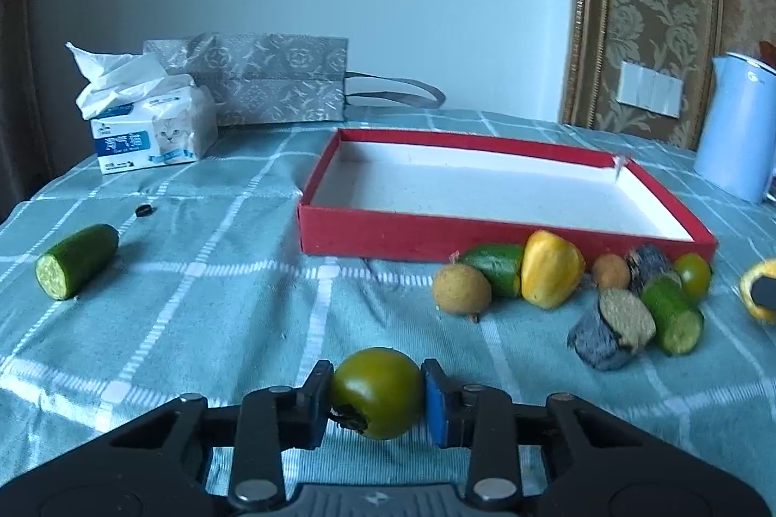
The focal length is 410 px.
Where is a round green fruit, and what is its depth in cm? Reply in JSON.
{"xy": [379, 392], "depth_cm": 12.6}
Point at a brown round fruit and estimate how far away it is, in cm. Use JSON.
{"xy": [460, 289], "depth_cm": 20.3}
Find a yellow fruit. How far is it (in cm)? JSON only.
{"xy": [550, 270], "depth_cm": 20.1}
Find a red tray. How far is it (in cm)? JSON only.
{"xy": [408, 237], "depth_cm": 24.0}
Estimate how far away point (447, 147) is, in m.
0.391
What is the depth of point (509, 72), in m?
0.723
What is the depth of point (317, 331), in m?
0.201
